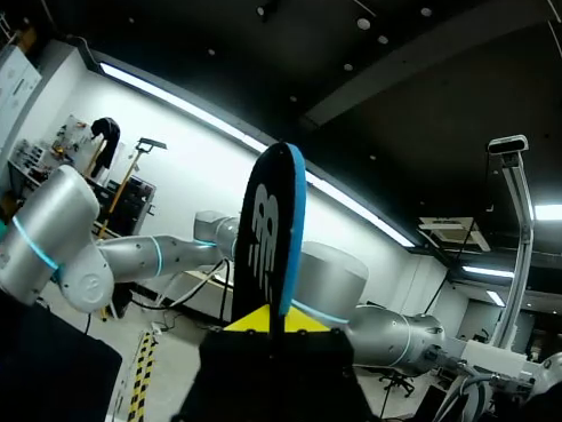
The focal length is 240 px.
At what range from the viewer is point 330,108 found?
2.474m

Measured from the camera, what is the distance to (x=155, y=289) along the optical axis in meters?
2.798

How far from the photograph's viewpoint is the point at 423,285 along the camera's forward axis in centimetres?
385.9

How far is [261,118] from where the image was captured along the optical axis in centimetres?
304.2

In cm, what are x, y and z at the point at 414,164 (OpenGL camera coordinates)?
(186.3, 66.9, -296.8)

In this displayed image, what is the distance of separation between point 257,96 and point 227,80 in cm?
47.4

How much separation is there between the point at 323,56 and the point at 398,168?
1978mm

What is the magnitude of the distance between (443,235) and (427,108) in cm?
224.3

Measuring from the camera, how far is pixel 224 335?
0.258 ft

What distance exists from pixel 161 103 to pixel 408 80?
120.44 inches

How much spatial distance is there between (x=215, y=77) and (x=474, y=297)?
759.4 cm

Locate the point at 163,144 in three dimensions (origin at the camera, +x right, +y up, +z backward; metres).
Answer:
(-1.232, 0.713, -2.272)

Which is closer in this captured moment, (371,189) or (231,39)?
(231,39)

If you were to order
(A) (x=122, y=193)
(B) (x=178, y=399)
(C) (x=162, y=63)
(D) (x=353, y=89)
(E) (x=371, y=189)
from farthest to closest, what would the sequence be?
(E) (x=371, y=189)
(C) (x=162, y=63)
(A) (x=122, y=193)
(D) (x=353, y=89)
(B) (x=178, y=399)

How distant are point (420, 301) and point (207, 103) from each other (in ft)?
15.757

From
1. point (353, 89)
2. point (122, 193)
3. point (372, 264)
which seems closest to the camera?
point (353, 89)

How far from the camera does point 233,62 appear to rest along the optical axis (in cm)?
271.0

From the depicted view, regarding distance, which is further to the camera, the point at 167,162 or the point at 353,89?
the point at 167,162

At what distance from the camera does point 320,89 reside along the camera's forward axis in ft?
8.329

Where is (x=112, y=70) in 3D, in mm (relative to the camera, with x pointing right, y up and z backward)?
(-2350, 2027, -2341)

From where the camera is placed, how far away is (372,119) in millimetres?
2654

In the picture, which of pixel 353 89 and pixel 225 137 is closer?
pixel 353 89

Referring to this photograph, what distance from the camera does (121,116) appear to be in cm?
260.2
